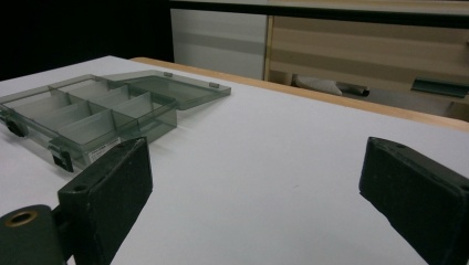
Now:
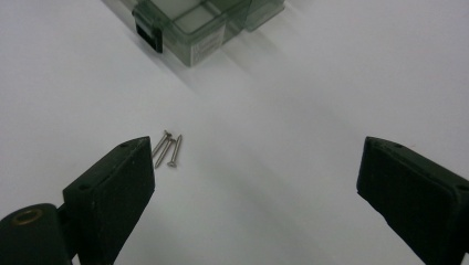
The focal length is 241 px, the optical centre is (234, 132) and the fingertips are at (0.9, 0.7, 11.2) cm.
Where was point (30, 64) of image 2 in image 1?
out of view
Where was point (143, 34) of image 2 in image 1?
[57, 162]
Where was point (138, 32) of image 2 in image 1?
[55, 162]
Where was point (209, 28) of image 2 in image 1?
[104, 140]
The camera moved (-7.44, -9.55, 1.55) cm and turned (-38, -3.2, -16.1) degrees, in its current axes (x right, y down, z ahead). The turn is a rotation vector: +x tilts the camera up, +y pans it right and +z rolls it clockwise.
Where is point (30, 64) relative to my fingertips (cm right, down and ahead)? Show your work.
In image 1: out of view, so can't triangulate
Depth ≈ 17.8 cm
Right of the camera ≈ -15.2 cm
Down from the camera ≈ -5.1 cm
From the fingertips = (right, down, depth) - fingertips = (-15.2, -5.1, 17.8) - (0.9, 0.7, 11.2) = (-16.1, -5.8, 6.6) cm
Is that point where the fingertips would close? no
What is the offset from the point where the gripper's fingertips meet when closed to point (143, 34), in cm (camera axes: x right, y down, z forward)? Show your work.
In image 1: (57, 162)
Lens distortion: small
With the camera's turn undone = (57, 162) rotated by (38, 3.2, 16.1) degrees = (63, -72)
Disparity in y = -72 - 34 = -106 px
Pixels from centre = -72 - 132 = -204 px
Depth = (focal length × move down - pixels from centre × move ahead) / disparity = (241 × (-9.55) - (-204) × 1.55) / (-106) = (-2301.55 - (-316.2)) / (-106) = -1985.35 / (-106) = 18.7 cm
Right of the camera = (x - centre x) × depth / focal length = (143 - 234) × 18.7 / 241 = -7.1 cm
Down from the camera = (y - centre y) × depth / focal length = (34 - 132) × 18.7 / 241 = -7.6 cm
From the fingertips = (right, down, depth) - fingertips = (-7.1, -7.6, 18.7) - (0.9, 0.7, 11.2) = (-8.0, -8.3, 7.5) cm
Is that point where the fingertips would close? no
